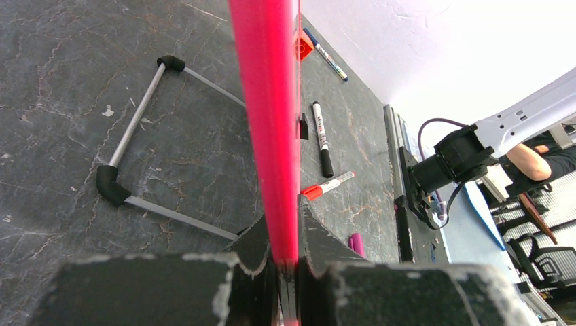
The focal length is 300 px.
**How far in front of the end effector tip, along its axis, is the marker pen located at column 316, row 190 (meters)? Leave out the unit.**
0.10

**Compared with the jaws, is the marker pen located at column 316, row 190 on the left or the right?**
right

